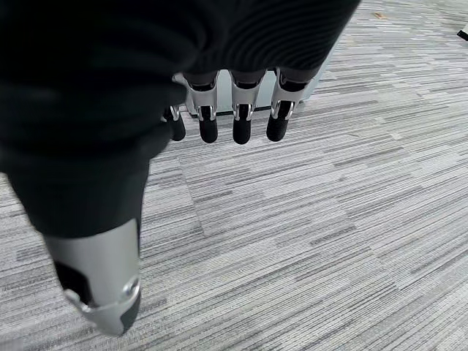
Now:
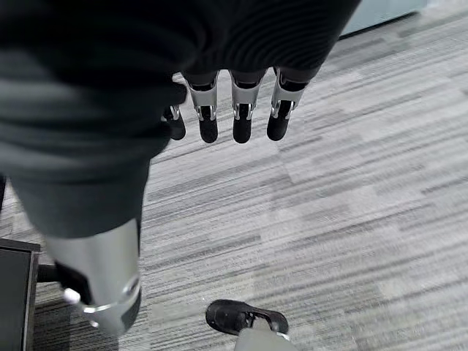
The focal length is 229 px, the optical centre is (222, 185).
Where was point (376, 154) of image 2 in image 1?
[275, 209]
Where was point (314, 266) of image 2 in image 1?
[223, 325]
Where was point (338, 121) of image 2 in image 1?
[246, 178]
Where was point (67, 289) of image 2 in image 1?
on the gripper
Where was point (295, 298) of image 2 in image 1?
out of view
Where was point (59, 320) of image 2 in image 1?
out of view
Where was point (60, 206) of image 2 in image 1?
on the gripper
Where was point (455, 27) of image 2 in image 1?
[328, 116]
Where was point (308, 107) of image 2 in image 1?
[221, 162]
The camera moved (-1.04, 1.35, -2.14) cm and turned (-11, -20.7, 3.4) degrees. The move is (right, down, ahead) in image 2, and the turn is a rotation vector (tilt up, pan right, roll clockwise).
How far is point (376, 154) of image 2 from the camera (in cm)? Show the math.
Same point in image 1: (275, 209)
Lens distortion: small
Without the rotation = (275, 209) rotated by (11, 20.7, -3.4) degrees = (375, 158)
Shift in y = 158 - 154 = 4 px, too small to triangulate
Depth by eye ≈ 63.5 cm
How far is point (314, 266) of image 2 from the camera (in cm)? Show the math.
Same point in image 1: (223, 325)
Lens distortion: small
Without the rotation = (223, 325) rotated by (11, 20.7, -3.4) degrees = (313, 275)
Shift in y = 275 - 266 = 9 px, too small to triangulate
Depth by eye ≈ 56.1 cm
